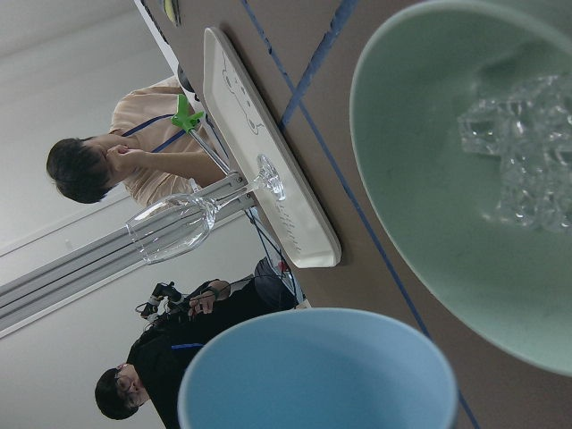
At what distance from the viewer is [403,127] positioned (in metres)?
0.192

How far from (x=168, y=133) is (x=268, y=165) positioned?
39.55 inches

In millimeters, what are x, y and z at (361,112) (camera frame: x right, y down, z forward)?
(33, -46, 184)

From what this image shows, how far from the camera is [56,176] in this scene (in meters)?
1.231

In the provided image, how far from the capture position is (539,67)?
0.153 m

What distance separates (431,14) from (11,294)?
0.721 metres

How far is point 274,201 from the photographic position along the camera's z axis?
628mm

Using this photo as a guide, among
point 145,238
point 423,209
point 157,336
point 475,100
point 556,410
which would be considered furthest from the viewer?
point 157,336

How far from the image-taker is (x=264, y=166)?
0.567 meters

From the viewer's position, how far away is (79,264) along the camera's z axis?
0.671 metres

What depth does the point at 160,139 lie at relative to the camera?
145.1 centimetres

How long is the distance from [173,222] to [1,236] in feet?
7.640

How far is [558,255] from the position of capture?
17.4cm

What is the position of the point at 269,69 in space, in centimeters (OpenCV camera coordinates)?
(-1.6, -14.3, 40.4)

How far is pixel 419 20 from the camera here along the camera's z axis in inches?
5.31

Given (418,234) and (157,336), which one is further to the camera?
(157,336)

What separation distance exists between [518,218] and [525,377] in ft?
0.469

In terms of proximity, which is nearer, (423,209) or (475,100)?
(475,100)

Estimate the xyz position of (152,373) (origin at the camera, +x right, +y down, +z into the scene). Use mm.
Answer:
(-397, 463, 1230)

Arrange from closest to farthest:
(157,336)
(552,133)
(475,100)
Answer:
(552,133), (475,100), (157,336)

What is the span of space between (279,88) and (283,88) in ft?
0.037

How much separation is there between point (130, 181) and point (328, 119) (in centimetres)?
125.1

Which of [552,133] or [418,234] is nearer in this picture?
[552,133]
